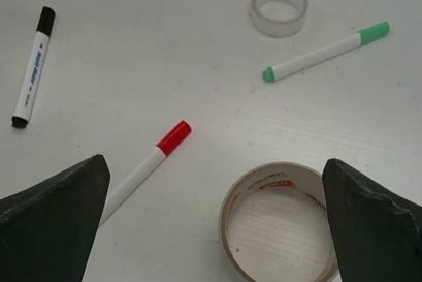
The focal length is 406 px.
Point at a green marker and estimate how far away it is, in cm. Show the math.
Position in the image: (326, 50)
Edges: (263, 78), (389, 27)
Apparent size = sqrt((389 - 263)**2 + (78 - 27)**2) = 136 px
Physical size ~ 12.5 cm
Depth = focal length * physical size / apparent size = 406 * 12.5 / 136 = 37.3 cm
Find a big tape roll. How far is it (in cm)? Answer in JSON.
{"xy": [281, 229], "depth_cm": 29.8}
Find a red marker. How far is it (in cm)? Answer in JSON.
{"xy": [144, 168], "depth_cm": 31.6}
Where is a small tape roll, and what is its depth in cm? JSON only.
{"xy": [279, 10], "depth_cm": 38.1}
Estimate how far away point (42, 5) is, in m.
0.396
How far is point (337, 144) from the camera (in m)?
0.325
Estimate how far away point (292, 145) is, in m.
0.326
